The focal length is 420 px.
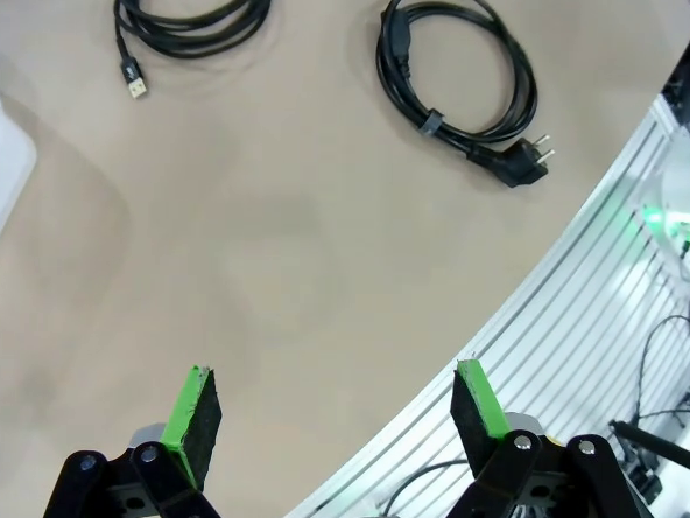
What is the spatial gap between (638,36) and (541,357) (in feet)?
1.487

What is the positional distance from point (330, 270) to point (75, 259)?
203mm

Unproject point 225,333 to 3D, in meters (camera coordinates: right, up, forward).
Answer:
(-0.090, -0.056, 0.308)

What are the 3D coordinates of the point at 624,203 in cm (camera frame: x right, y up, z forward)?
(43.8, 8.8, 55.9)

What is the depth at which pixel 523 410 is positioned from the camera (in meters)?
0.534

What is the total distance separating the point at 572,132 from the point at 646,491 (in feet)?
2.180

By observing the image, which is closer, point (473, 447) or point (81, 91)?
point (473, 447)

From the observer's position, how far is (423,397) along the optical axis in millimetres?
503

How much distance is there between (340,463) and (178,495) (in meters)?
0.279

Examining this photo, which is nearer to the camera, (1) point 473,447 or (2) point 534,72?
(1) point 473,447

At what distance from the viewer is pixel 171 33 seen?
28.4 centimetres

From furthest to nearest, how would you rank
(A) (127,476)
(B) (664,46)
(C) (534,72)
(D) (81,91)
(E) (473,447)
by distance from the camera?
(B) (664,46) > (C) (534,72) > (D) (81,91) > (E) (473,447) > (A) (127,476)

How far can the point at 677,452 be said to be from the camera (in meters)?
0.383

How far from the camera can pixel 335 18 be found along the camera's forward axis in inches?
12.43

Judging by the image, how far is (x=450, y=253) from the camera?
34.1 centimetres

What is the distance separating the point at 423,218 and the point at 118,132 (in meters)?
0.253

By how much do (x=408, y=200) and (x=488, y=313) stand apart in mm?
121

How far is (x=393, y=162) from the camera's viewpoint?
0.329 meters

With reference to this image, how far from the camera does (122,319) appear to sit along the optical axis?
29.2 cm

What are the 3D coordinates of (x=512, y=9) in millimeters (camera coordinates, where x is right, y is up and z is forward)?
(168, 249, 348)

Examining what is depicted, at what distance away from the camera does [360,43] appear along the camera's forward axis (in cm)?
32.1

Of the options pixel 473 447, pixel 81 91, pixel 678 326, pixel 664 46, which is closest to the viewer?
pixel 473 447

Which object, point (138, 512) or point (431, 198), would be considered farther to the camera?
point (431, 198)
